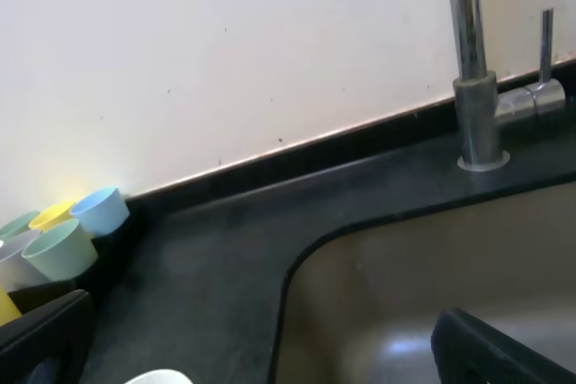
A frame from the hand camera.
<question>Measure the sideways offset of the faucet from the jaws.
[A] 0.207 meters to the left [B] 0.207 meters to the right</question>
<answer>[B] 0.207 meters to the right</answer>
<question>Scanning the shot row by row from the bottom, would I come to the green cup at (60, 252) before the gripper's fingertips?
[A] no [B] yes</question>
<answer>[A] no</answer>
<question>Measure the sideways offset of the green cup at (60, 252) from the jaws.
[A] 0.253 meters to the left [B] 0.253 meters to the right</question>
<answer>[A] 0.253 meters to the left</answer>
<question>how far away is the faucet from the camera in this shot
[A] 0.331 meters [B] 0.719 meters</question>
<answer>[A] 0.331 meters</answer>
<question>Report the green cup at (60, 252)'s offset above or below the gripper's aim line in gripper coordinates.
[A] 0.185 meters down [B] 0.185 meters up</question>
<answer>[A] 0.185 meters down</answer>
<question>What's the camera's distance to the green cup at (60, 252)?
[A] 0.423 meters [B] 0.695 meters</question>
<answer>[A] 0.423 meters</answer>
